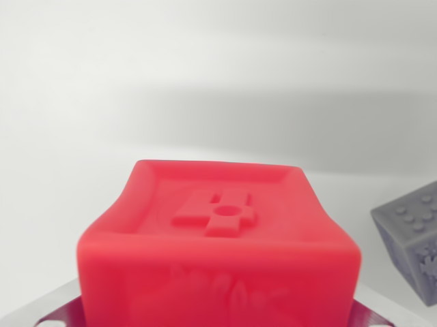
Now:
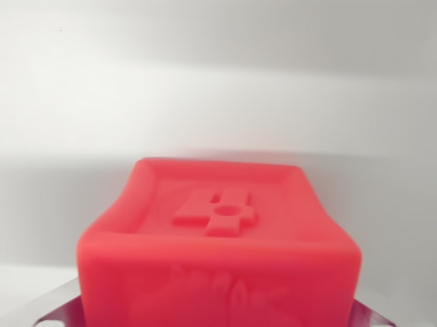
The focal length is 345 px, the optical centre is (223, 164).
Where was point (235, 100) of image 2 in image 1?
[233, 81]
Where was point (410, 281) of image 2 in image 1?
[316, 171]
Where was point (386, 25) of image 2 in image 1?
[297, 49]
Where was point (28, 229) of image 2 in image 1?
[134, 143]
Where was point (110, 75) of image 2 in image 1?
[178, 70]
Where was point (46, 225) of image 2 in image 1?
[143, 141]
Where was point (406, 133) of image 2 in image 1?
[309, 97]
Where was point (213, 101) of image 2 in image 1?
[222, 82]
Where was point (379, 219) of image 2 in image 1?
[300, 138]
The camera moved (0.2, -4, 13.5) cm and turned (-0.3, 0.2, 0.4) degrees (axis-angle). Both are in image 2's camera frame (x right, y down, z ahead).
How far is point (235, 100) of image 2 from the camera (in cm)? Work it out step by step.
In image 1: (233, 81)
Lens distortion: small
With the camera's turn undone = (233, 81) rotated by (0.3, -0.2, -0.4) degrees = (231, 79)
Shift in y = 79 - 100 = -21 px
Pixels from centre = 79 - 164 = -85 px
Depth = (focal length * move down - pixels from centre * move ahead) / shift = (345 * (-4) - (-85) * 13.5) / (-21) = (-1380 - (-1147.5)) / (-21) = -232.5 / (-21) = 11.1 cm
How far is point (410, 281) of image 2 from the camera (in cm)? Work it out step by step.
In image 1: (316, 171)
Lens distortion: small
With the camera's turn undone = (316, 171) rotated by (0.3, -0.2, -0.4) degrees = (315, 169)
Shift in y = 169 - 281 = -112 px
Pixels from centre = 169 - 164 = 5 px
Depth = (focal length * move down - pixels from centre * move ahead) / shift = (345 * (-4) - 5 * 13.5) / (-112) = (-1380 - 67.5) / (-112) = -1447.5 / (-112) = 12.9 cm
